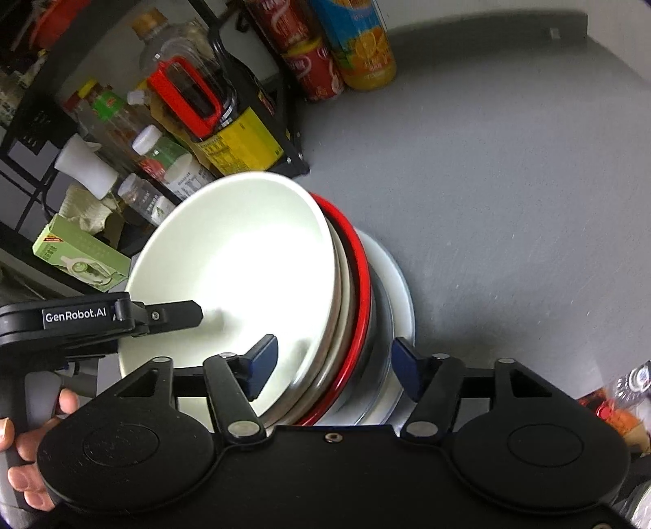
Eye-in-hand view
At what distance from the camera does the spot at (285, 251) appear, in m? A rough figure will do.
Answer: Roughly 0.18 metres.
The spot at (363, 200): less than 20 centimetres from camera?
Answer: no
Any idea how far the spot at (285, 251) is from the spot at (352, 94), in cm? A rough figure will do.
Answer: Around 32 centimetres, point to point.
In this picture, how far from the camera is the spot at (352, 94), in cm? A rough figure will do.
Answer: Looks like 38 centimetres.
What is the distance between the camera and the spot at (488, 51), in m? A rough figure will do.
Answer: About 0.33 metres.
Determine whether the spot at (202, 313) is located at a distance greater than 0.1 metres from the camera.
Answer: yes
